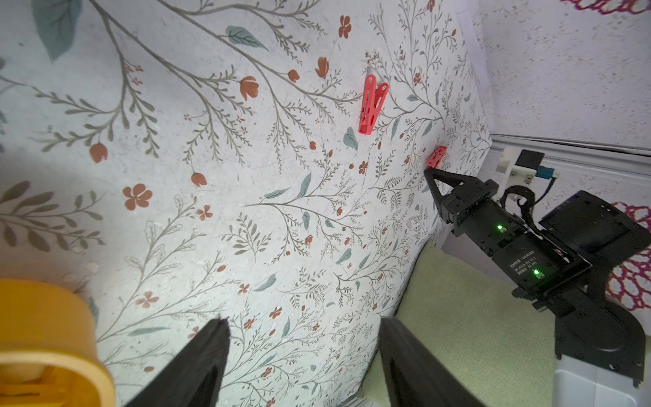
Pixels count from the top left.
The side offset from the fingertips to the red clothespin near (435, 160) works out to 229 mm right.
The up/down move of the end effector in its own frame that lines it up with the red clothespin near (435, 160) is 35 mm down.
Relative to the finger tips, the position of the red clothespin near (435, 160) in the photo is higher.
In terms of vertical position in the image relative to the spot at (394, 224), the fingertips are further down.
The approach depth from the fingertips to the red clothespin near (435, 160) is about 338 mm.
